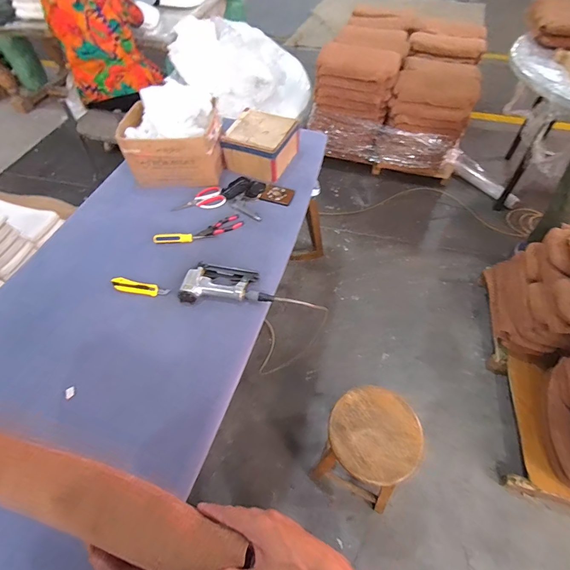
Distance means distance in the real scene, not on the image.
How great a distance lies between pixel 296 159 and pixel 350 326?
86.7 cm

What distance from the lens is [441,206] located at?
2.17 m

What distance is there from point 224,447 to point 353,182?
188.7cm

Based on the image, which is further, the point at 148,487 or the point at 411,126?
the point at 411,126

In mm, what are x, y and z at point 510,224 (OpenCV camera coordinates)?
(1434, -387, 2106)

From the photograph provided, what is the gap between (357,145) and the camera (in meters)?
2.23

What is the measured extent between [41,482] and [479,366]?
1718mm

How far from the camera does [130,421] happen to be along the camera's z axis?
0.77m

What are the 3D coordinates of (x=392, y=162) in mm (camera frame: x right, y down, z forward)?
(751, -855, 2318)

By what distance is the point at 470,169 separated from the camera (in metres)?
2.22

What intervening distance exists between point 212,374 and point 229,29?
2370mm

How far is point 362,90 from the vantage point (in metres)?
1.90

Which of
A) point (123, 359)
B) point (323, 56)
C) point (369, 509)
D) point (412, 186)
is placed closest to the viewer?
point (123, 359)

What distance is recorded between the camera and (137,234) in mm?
1084

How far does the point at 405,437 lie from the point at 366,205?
1.61m

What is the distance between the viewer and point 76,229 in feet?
3.65

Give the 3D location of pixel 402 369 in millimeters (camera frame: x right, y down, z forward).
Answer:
(563, 403, 1586)

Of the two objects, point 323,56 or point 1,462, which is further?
point 323,56

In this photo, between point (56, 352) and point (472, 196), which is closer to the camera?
point (56, 352)

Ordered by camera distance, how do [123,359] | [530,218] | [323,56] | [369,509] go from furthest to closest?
1. [530,218]
2. [323,56]
3. [369,509]
4. [123,359]

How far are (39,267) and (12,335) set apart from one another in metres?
0.22

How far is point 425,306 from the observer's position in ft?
5.64

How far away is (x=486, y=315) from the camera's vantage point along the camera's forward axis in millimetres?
1711
